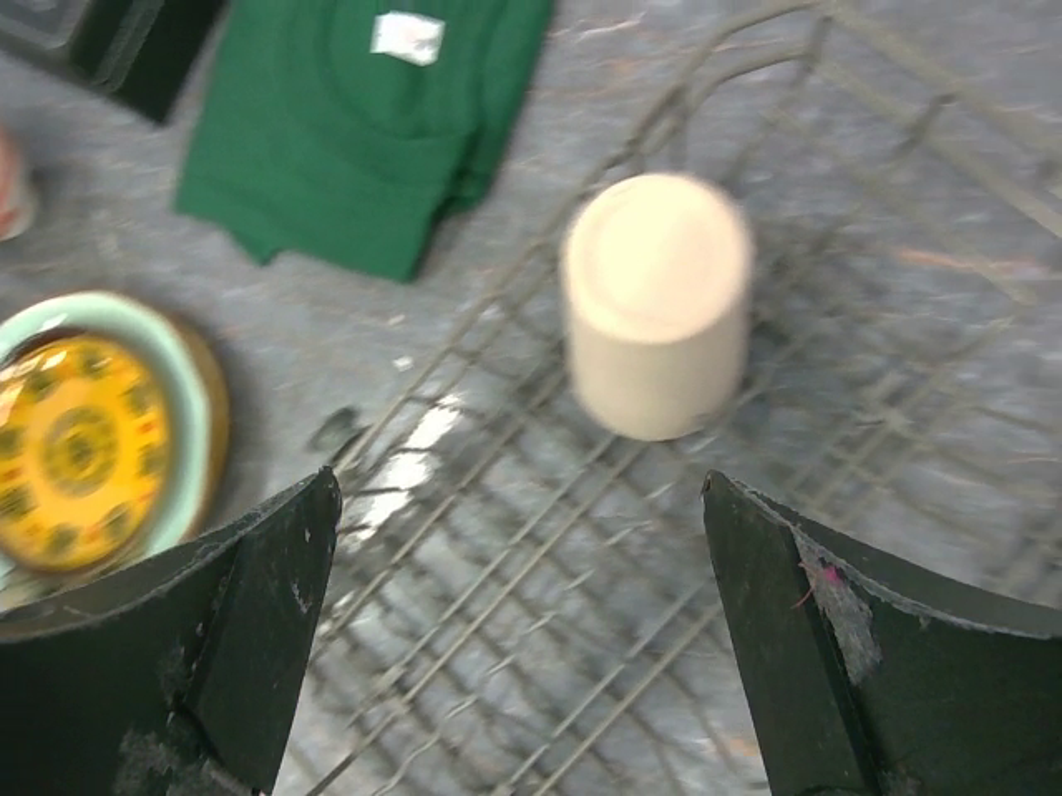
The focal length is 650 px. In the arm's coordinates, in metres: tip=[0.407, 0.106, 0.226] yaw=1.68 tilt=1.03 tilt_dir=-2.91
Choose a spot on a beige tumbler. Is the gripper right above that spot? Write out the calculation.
Beige tumbler: at (657, 307)
Where the gripper would land: (598, 493)
Offset right in the picture ≈ 0.034 m
Offset up in the picture ≈ 0.061 m
Picture right, in the arm's axes = (cos(yaw), sin(yaw)) = (cos(1.68), sin(1.68)) = (-0.109, 0.994)
Picture up, in the arm's axes = (-sin(yaw), cos(yaw)) = (-0.994, -0.109)
Move = offset right × picture right + offset up × picture up = 0.034 × (-0.109, 0.994) + 0.061 × (-0.994, -0.109) = (-0.064, 0.027) m
Goal = tip + move = (0.407, 0.106) + (-0.064, 0.027) = (0.343, 0.133) m
Distance to move = √((-0.064)² + 0.027²) = 0.069 m
Lined up (within 0.02 m)? 0.069 ≥ 0.02, so no
